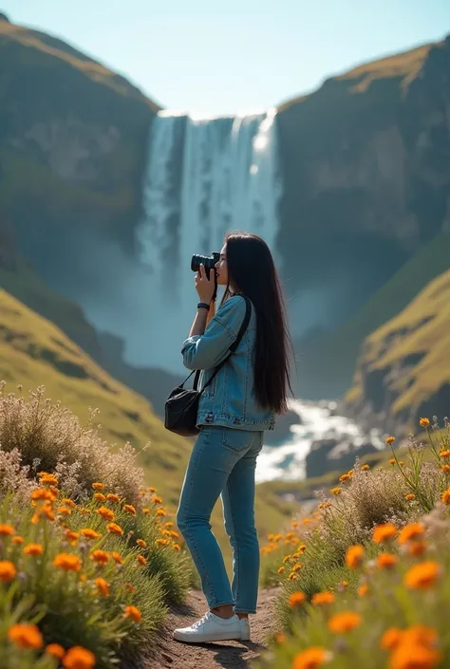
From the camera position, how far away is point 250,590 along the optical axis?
19.3 ft

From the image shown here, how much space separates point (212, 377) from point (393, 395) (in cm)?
5164

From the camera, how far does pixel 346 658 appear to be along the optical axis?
93.4 inches

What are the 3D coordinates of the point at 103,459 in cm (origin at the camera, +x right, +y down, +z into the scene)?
(-120, 124, 791)

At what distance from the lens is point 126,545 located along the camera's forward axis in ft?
19.7

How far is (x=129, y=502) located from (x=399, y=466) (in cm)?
294

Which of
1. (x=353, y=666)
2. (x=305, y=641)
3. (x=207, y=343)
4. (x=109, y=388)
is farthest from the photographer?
(x=109, y=388)

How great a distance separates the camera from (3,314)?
40156 mm

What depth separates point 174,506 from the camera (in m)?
22.1

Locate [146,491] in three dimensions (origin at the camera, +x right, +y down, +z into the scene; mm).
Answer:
(-836, 1672, 8523)

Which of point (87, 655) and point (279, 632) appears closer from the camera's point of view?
point (87, 655)

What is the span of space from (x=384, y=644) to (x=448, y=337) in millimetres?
54301

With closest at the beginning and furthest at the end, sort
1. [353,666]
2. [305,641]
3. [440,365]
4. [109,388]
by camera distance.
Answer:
1. [353,666]
2. [305,641]
3. [109,388]
4. [440,365]

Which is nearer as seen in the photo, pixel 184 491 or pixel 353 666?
pixel 353 666

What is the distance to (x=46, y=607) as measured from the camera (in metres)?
3.41

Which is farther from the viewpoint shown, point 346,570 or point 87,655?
point 346,570

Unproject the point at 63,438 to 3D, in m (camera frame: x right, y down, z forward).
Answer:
(-1.52, 0.98, 7.49)

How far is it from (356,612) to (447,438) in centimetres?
396

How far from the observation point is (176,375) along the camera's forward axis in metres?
69.0

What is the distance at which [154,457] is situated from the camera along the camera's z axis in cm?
2894

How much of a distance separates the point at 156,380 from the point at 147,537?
57809 millimetres

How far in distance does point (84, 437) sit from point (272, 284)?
2.92 meters

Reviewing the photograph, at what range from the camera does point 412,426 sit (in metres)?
48.6
